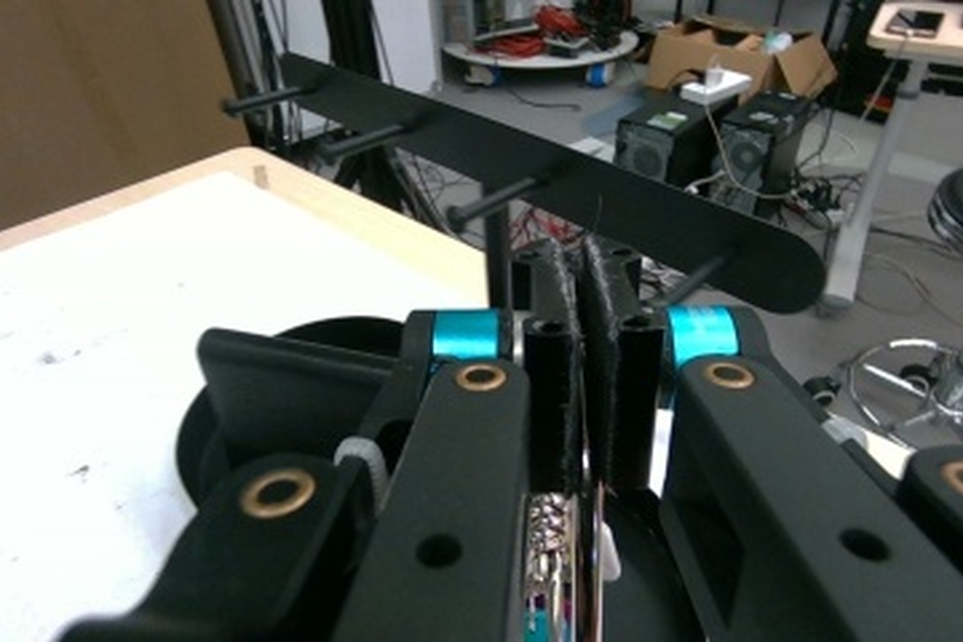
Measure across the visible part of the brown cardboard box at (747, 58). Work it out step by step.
True size: about 71.2 cm
Opposite edges: (655, 48), (835, 69)
Size in the image = sqrt((835 - 655)^2 + (69 - 48)^2) = 181 px
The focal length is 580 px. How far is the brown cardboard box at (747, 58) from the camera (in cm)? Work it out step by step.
Depth = focal length * true size / size in the image = 580 * 71.2 / 181 = 228.2 cm
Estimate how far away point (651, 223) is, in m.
0.17
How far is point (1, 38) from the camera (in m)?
1.36
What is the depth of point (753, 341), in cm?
8.8
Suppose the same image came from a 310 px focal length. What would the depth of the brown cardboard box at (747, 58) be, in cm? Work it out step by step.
Depth = focal length * true size / size in the image = 310 * 71.2 / 181 = 121.9 cm
